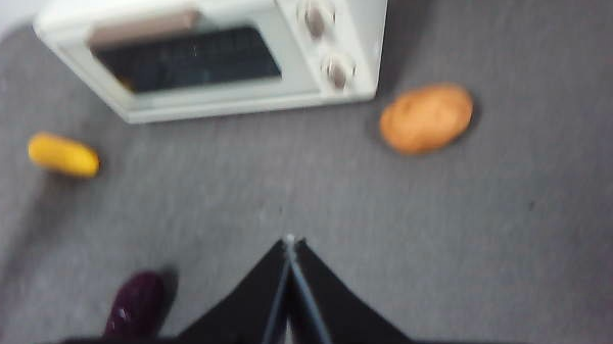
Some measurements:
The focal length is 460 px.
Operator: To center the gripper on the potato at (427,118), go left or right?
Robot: right
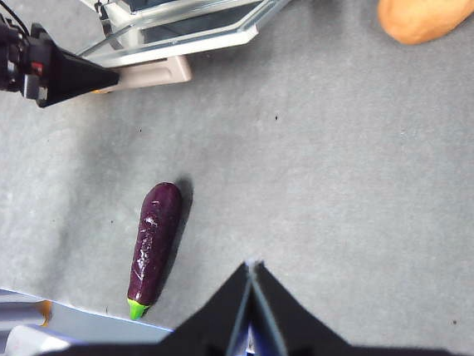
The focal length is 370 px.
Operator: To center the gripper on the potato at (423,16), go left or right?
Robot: right
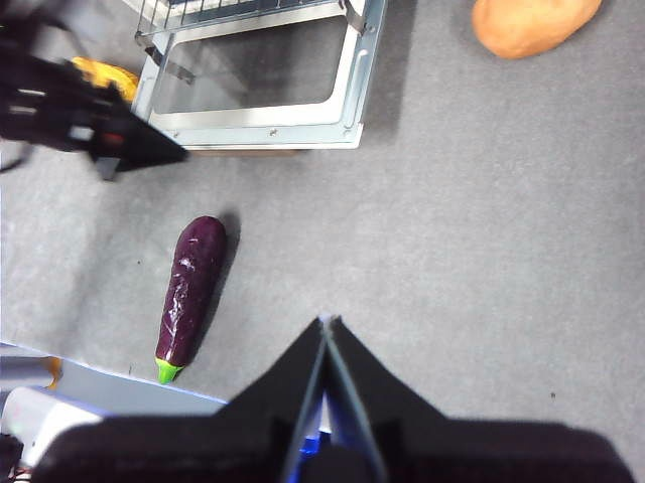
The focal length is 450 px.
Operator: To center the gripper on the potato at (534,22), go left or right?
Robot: right
